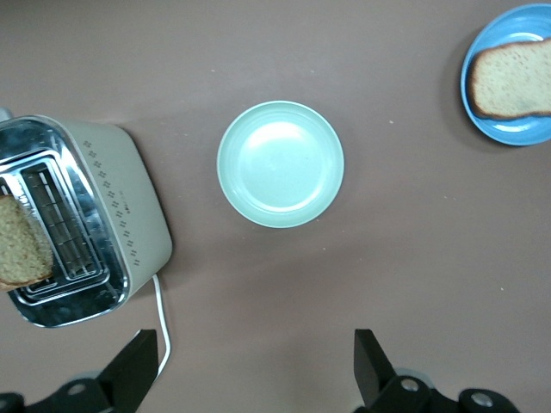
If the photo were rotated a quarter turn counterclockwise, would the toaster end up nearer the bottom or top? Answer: bottom
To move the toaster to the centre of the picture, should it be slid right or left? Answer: right
